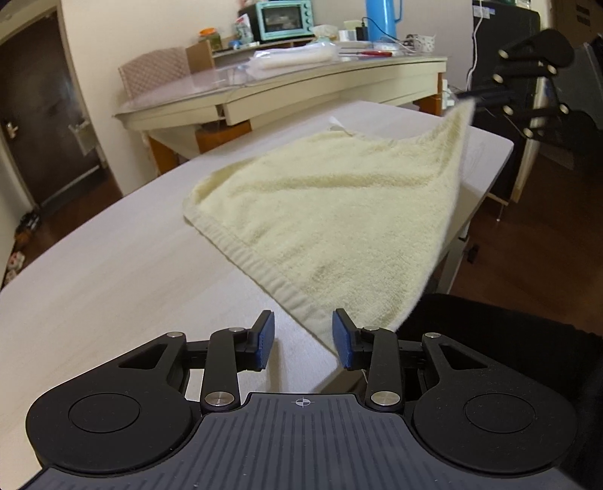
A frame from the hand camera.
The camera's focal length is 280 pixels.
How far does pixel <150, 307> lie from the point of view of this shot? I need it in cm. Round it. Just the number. 20
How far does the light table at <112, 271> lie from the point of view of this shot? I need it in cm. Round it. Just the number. 24
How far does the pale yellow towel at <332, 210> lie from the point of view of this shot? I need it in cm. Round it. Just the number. 25
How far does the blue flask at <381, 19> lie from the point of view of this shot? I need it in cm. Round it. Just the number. 82
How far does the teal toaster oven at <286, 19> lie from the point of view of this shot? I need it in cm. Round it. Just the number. 144
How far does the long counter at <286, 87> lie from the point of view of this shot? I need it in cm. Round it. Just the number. 45
